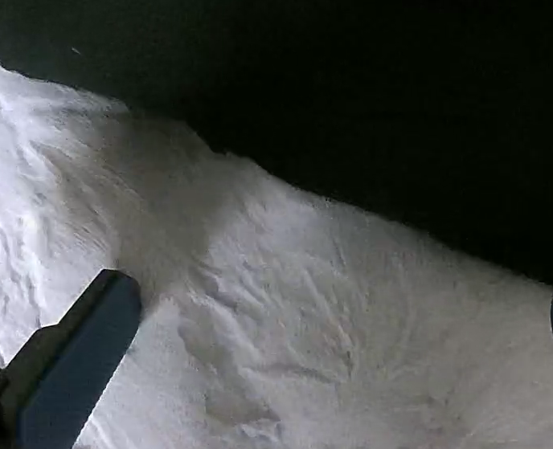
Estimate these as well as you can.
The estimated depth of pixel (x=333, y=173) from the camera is 142 millimetres.
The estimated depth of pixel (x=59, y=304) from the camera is 144 millimetres.
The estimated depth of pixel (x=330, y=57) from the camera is 137 millimetres.
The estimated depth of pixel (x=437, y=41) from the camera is 138 millimetres.
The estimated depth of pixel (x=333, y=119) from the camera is 140 millimetres.
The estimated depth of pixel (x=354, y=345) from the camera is 150 millimetres.
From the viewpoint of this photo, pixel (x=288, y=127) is 139 millimetres away.
